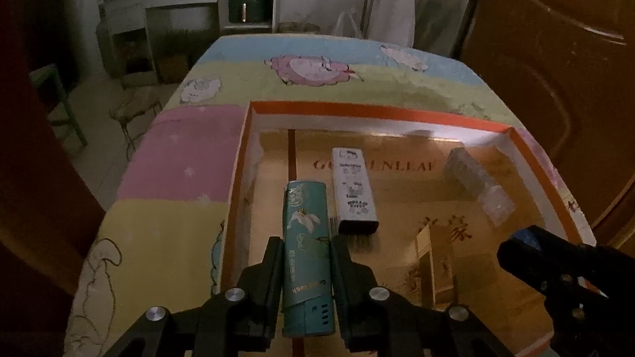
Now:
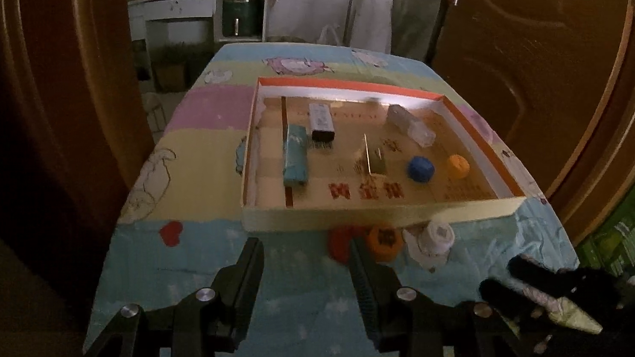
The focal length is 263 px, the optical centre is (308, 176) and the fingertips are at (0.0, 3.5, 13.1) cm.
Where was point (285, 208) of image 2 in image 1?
out of view
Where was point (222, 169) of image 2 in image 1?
[189, 288]
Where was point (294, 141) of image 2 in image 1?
[304, 228]
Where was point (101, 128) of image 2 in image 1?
[1, 240]
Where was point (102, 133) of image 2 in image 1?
[6, 247]
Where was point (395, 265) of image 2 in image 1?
out of view
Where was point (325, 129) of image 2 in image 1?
[363, 215]
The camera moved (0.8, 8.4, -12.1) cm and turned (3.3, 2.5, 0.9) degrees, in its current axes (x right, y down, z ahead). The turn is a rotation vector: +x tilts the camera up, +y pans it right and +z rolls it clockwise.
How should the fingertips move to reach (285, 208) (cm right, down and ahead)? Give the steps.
Same point in image 1: out of view, so can't triangulate
Depth ~ 18.3 cm
Right of the camera = (x - centre x) * depth / focal length = (285 - 308) * 18.3 / 263 = -1.6 cm
Down from the camera = (y - centre y) * depth / focal length = (208 - 176) * 18.3 / 263 = 2.2 cm
From the fingertips = (right, down, depth) - fingertips = (-1.6, 2.2, 18.3) - (0.0, 3.5, 13.1) = (-1.6, -1.3, 5.2) cm
Between the fingers? no
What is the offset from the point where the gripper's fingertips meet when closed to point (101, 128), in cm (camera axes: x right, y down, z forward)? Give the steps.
Same point in image 1: (1, 240)
Lens distortion: too large to triangulate
Depth ~ 17.1 cm
Right of the camera ~ -17.8 cm
Down from the camera ~ -4.1 cm
From the fingertips = (right, down, depth) - fingertips = (-17.8, -4.1, 17.1) - (0.0, 3.5, 13.1) = (-17.8, -7.6, 4.0) cm
Between the fingers? no
